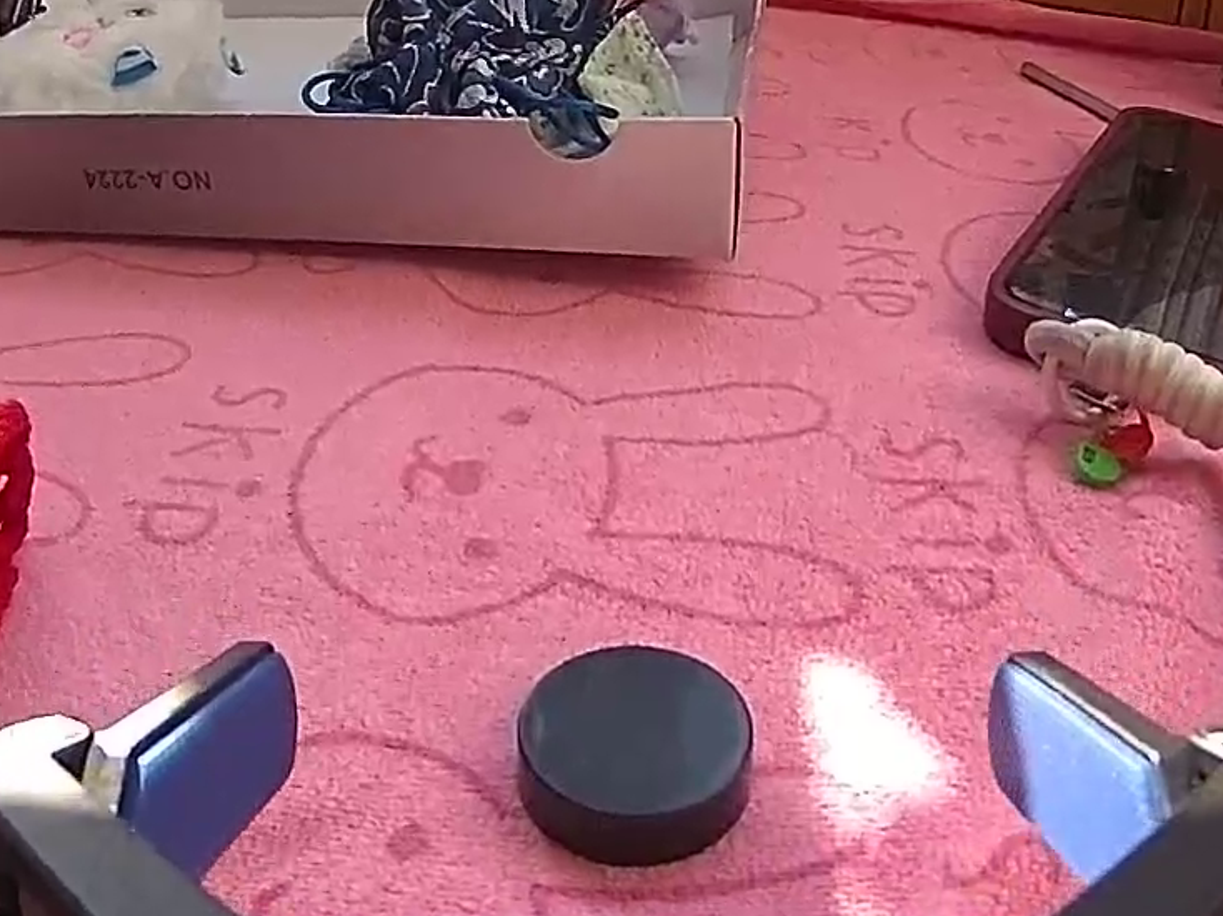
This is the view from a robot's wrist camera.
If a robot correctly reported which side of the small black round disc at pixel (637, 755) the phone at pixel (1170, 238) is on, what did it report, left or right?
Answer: Right.
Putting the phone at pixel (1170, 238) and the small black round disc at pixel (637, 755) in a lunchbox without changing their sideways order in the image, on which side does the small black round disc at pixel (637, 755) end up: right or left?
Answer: Left.
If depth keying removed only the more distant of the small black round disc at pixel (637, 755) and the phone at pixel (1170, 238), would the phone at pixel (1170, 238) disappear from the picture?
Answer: Yes.
